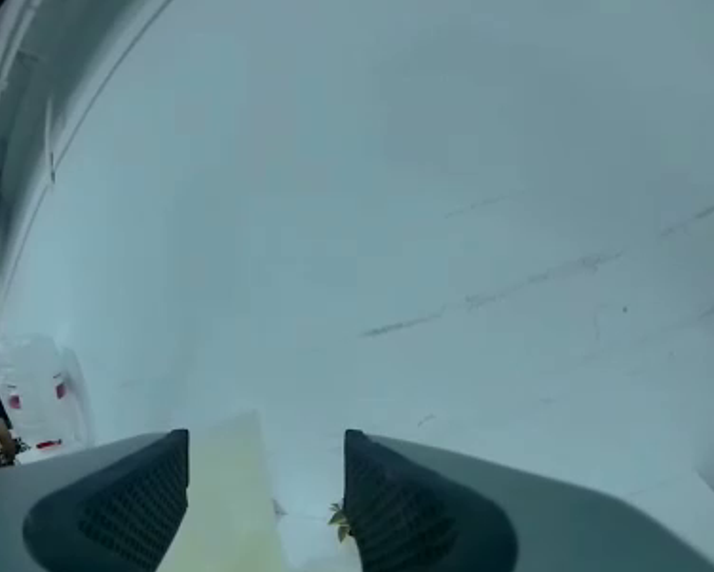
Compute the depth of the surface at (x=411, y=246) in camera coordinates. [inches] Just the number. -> 14.9
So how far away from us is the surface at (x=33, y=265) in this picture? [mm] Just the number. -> 912
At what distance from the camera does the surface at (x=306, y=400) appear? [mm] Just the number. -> 429
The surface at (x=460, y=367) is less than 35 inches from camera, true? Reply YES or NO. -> YES
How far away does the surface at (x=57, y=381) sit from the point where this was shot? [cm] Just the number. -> 68.1
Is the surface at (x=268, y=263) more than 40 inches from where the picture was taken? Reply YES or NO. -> NO
